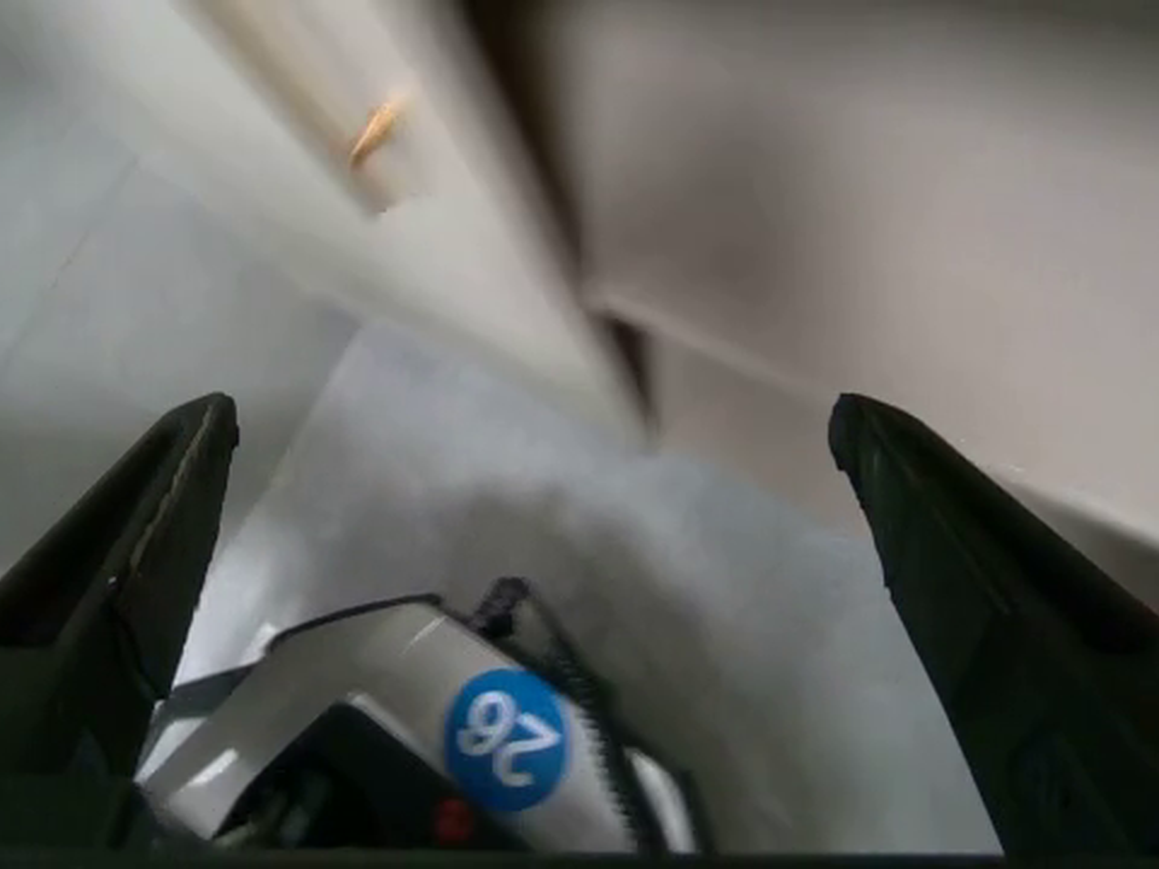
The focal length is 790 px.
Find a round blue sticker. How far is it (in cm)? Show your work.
Pixel: (508, 735)
Edge pixels: (505, 669), (505, 809)
Apparent size = 809 - 669 = 140 px
Real size: about 9.4 cm
Distance from the camera = focal length * real size / apparent size = 790 * 9.4 / 140 = 53.0 cm
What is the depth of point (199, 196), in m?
0.671
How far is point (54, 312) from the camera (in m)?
0.660
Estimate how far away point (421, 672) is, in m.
0.594
